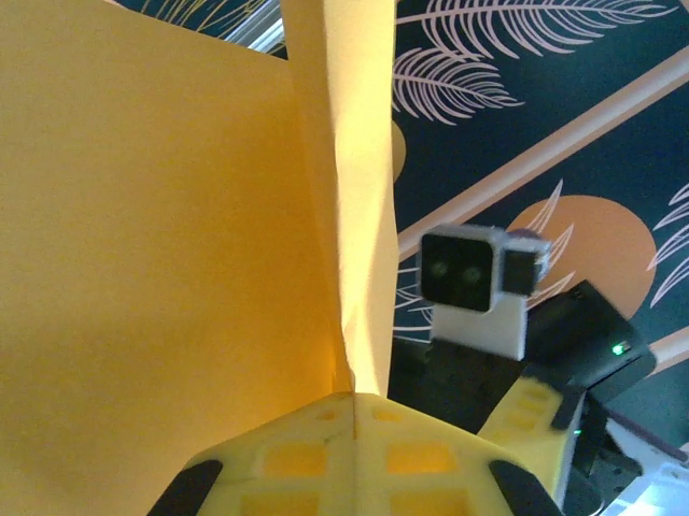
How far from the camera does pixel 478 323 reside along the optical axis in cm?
22.3

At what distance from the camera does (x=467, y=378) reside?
0.724ft

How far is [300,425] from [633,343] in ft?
0.838

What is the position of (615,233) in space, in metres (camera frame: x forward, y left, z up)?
(0.638, -0.412, 0.040)

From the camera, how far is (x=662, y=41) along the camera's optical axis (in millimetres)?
599

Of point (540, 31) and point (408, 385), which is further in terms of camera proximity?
point (540, 31)

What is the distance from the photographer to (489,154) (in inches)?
26.49

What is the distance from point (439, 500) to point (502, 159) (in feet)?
2.236

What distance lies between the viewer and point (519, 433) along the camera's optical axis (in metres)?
0.153

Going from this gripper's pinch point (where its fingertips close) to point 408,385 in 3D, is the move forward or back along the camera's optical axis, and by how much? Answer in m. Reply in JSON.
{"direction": "forward", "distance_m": 0.144}

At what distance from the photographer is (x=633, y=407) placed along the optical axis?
2.172ft

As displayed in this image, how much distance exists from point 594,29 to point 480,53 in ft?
0.524

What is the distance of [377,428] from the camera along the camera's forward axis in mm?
75

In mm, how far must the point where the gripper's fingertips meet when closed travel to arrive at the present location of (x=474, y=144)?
658

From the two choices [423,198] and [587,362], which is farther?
[423,198]

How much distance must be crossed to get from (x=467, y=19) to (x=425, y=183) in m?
0.257

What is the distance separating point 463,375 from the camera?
0.222 m

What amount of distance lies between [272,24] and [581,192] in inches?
22.06

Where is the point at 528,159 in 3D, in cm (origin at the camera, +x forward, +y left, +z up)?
(65.8, -28.8, 15.7)

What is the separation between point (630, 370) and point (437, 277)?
145 mm

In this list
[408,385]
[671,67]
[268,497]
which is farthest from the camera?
[671,67]

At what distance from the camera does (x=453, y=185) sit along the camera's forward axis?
691 millimetres

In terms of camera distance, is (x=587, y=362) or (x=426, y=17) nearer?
(x=587, y=362)

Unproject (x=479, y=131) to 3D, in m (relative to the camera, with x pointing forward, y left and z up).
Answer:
(0.673, -0.217, 0.205)

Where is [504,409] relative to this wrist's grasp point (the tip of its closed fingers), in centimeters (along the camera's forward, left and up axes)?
(7.4, -6.3, -2.5)

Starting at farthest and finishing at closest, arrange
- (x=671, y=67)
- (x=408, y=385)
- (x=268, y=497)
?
1. (x=671, y=67)
2. (x=408, y=385)
3. (x=268, y=497)

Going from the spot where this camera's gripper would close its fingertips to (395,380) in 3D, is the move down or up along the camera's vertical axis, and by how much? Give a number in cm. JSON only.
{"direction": "down", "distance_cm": 3.4}
